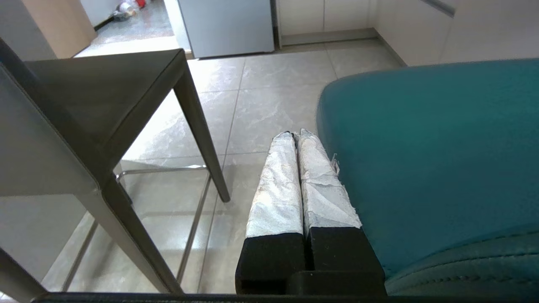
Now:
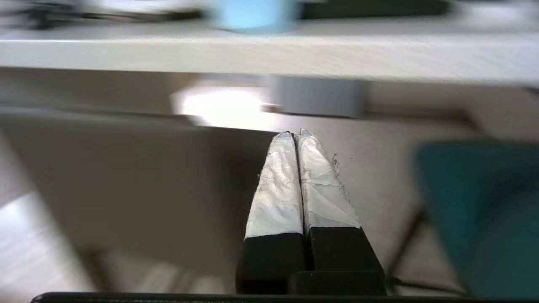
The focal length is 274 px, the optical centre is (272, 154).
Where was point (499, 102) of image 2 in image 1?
[398, 13]
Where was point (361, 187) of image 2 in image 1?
[283, 114]
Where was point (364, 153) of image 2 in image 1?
[285, 84]
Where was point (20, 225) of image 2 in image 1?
out of view
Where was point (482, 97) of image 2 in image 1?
[386, 12]
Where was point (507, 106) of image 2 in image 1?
[403, 16]
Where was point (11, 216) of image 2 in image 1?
out of view
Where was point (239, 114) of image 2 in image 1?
hidden
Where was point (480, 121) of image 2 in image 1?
[386, 36]
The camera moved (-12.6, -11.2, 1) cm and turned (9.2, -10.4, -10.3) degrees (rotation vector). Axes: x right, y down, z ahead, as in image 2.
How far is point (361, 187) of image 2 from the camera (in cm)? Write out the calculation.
In image 1: (283, 114)
Lens distortion: small
Without the rotation = (283, 114) rotated by (-9.2, 10.4, 10.3) degrees = (336, 165)
Parallax in x = 336 − 361 = -25 px
Pixels from centre = 336 − 272 = 64 px
Depth = (focal length × move right − pixels from centre × move ahead) ÷ parallax = (274 × (-12.6) − 64 × 1) ÷ (-25) = (-3452.4 − 64) ÷ (-25) = -3516.4 ÷ (-25) = 140.7 cm
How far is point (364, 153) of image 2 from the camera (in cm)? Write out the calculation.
In image 1: (285, 84)
Lens distortion: small
Without the rotation = (285, 84) rotated by (-9.2, 10.4, 10.3) degrees = (343, 136)
Parallax in x = 343 − 364 = -21 px
Pixels from centre = 343 − 272 = 71 px
Depth = (focal length × move right − pixels from centre × move ahead) ÷ parallax = (274 × (-12.6) − 71 × 1) ÷ (-21) = (-3452.4 − 71) ÷ (-21) = -3523.4 ÷ (-21) = 167.8 cm
